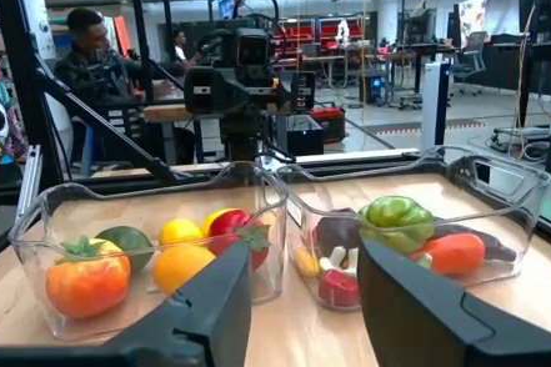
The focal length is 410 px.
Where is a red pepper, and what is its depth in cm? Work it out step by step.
Position in the image: (340, 293)
Opposite edges: (339, 271), (339, 306)
Span in pixels = 306 - 271 = 35 px
True span ~ 3.3 cm
Depth = focal length * true span / span in pixels = 410 * 3.3 / 35 = 38.7 cm
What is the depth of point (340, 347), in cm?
33.6
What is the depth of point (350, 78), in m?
4.527
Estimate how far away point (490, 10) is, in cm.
403.4
